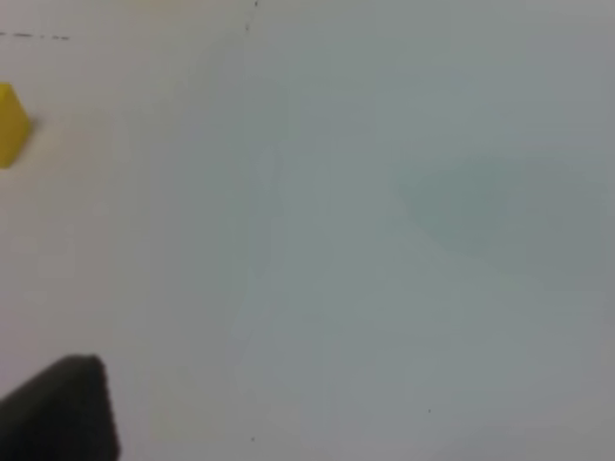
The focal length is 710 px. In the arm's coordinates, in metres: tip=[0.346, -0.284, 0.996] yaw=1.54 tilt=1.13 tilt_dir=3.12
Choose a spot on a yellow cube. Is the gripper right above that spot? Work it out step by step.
Yellow cube: pixel (14, 121)
Going straight down, the gripper lands: below the image
Gap right in the image ≈ -0.225 m
Gap up in the image ≈ 0.291 m
Image right, in the arm's axes = (cos(yaw), sin(yaw)) = (cos(1.54), sin(1.54)) = (0.031, 1.000)
Image up, in the arm's axes = (-sin(yaw), cos(yaw)) = (-1.000, 0.031)
Move = gap right × image right + gap up × image up = -0.225 × (0.031, 1.000) + 0.291 × (-1.000, 0.031) = (-0.298, -0.216) m
Target = tip + move = (0.346, -0.284) + (-0.298, -0.216) = (0.048, -0.500) m
Length of the move = √((-0.298)² + (-0.216)²) = 0.368 m
Lined up (within 0.02 m)? 0.368 ≥ 0.02, so no
